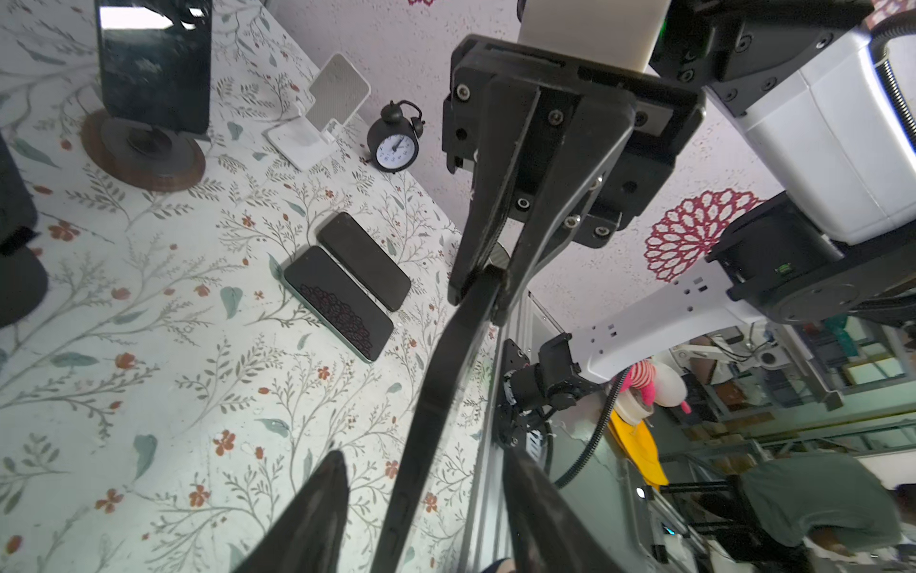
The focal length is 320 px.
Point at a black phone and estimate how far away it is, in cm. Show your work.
Pixel: (345, 237)
Edges: (328, 221), (405, 298)
Size in pixels = sqrt((405 - 328)^2 + (298 - 221)^2) = 109 px
Physical size: about 14.7 cm
Distance = focal length * physical size / size in pixels = 320 * 14.7 / 109 = 43.2 cm
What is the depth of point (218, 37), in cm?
46.5
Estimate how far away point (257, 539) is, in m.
0.251
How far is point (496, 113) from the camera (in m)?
0.117
